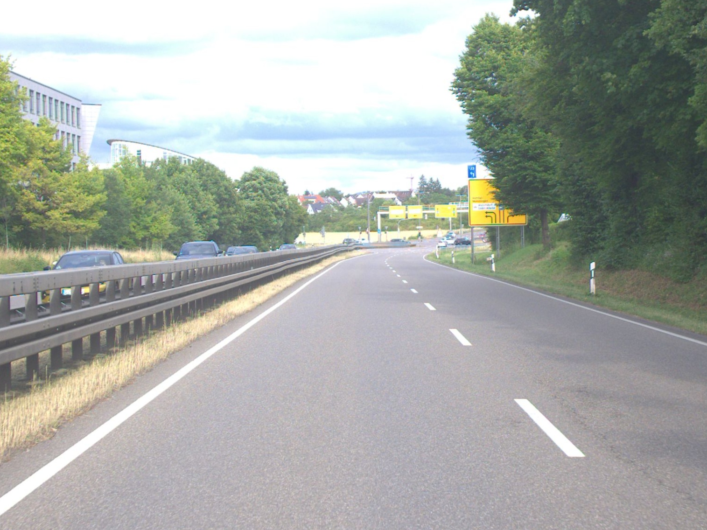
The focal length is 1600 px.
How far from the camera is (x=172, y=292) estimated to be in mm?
26008

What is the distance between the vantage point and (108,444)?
12.0 meters

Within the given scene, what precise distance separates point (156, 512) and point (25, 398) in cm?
635

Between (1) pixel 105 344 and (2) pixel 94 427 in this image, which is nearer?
(2) pixel 94 427

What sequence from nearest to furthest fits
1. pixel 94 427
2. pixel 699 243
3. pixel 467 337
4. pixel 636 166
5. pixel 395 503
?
pixel 395 503
pixel 94 427
pixel 467 337
pixel 699 243
pixel 636 166

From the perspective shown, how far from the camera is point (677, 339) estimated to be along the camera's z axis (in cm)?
2462

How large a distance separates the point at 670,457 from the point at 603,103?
38520mm

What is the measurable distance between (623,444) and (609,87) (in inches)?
1368

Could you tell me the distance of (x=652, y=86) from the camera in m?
43.2

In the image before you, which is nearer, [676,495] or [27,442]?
[676,495]

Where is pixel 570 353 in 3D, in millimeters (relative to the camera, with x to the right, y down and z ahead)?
(2918, 1185, 21502)

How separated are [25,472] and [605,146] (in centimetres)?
4959

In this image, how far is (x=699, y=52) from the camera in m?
36.9

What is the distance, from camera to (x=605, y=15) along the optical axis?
4735cm

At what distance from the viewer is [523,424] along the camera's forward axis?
13.3 m

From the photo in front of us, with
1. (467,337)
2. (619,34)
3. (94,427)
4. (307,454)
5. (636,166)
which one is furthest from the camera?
(636,166)

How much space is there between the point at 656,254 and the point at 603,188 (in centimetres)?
1137

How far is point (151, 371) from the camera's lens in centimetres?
1807

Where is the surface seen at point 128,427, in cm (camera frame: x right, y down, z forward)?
(-184, 132, 1310)

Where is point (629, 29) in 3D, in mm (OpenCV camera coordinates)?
(7738, -6550, 44720)

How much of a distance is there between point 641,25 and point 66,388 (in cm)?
3375

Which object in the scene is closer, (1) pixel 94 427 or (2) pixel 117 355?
(1) pixel 94 427

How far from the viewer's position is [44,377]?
1691 centimetres
